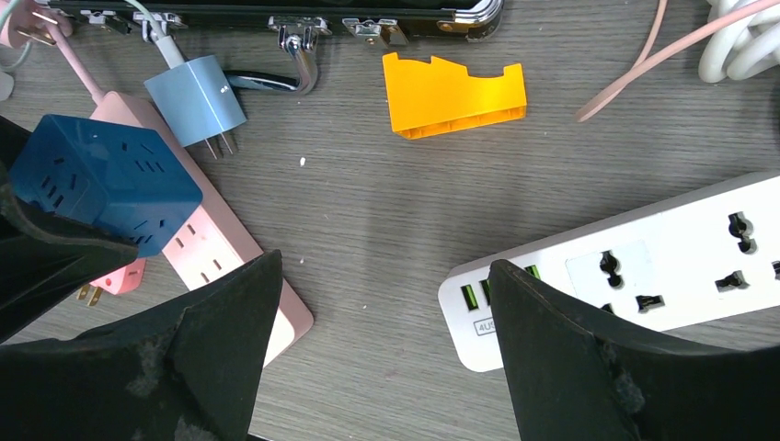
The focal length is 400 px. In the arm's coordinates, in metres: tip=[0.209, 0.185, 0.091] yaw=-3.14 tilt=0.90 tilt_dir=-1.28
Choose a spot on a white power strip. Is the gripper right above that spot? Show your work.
White power strip: pixel (644, 266)
Going straight down, the gripper lands at: (434, 247)
Offset right in the image ~ 0.098 m
Offset up in the image ~ -0.002 m
Image right, in the arm's axes = (cos(yaw), sin(yaw)) = (cos(-3.14), sin(-3.14)) = (-1.000, -0.002)
Image up, in the arm's axes = (-sin(yaw), cos(yaw)) = (0.002, -1.000)
Move = offset right * image right + offset up * image up = 0.098 * (-1.000, -0.002) + (-0.002) * (0.002, -1.000) = (-0.098, 0.002) m
New position = tip + move = (0.209, 0.185) + (-0.098, 0.002) = (0.111, 0.187) m
Distance to move = sqrt((-0.098)**2 + 0.002**2) = 0.098 m
Lined up (within 0.02 m)? 0.098 >= 0.02, so no
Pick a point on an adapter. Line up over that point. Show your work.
Adapter: pixel (97, 188)
Going straight down, the gripper lands at: (434, 247)
Offset right in the image ~ -0.138 m
Offset up in the image ~ 0.030 m
Image right, in the arm's axes = (cos(yaw), sin(yaw)) = (cos(-3.14), sin(-3.14)) = (-1.000, -0.002)
Image up, in the arm's axes = (-sin(yaw), cos(yaw)) = (0.002, -1.000)
Move = offset right * image right + offset up * image up = -0.138 * (-1.000, -0.002) + 0.030 * (0.002, -1.000) = (0.138, -0.030) m
New position = tip + move = (0.209, 0.185) + (0.138, -0.030) = (0.347, 0.155) m
Distance to move = sqrt(0.138**2 + (-0.030)**2) = 0.141 m
Already lined up (within 0.02 m)? 0.141 >= 0.02, so no
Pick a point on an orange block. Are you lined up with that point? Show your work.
Orange block: pixel (453, 92)
Going straight down, the gripper lands at: (434, 247)
Offset right in the image ~ 0.016 m
Offset up in the image ~ 0.077 m
Image right, in the arm's axes = (cos(yaw), sin(yaw)) = (cos(-3.14), sin(-3.14)) = (-1.000, -0.002)
Image up, in the arm's axes = (-sin(yaw), cos(yaw)) = (0.002, -1.000)
Move = offset right * image right + offset up * image up = 0.016 * (-1.000, -0.002) + 0.077 * (0.002, -1.000) = (-0.016, -0.077) m
New position = tip + move = (0.209, 0.185) + (-0.016, -0.077) = (0.193, 0.108) m
Distance to move = sqrt((-0.016)**2 + (-0.077)**2) = 0.079 m
Lined up (within 0.02 m)? 0.079 >= 0.02, so no
